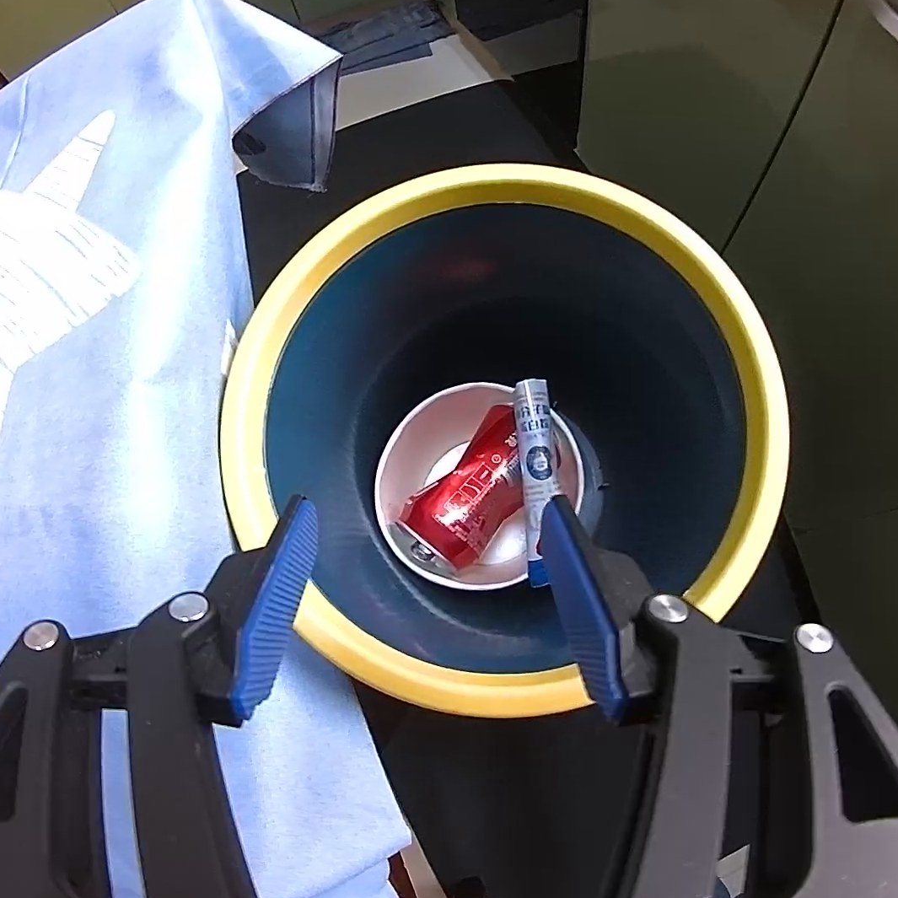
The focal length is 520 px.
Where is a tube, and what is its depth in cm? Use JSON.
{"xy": [538, 452], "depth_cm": 29.7}
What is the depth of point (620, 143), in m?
0.760
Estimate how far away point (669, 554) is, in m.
0.206
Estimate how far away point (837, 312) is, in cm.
42.9
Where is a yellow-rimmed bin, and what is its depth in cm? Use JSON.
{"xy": [761, 419], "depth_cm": 17.4}
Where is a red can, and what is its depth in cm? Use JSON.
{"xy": [475, 490], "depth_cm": 30.7}
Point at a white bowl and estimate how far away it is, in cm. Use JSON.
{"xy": [402, 469], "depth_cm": 33.3}
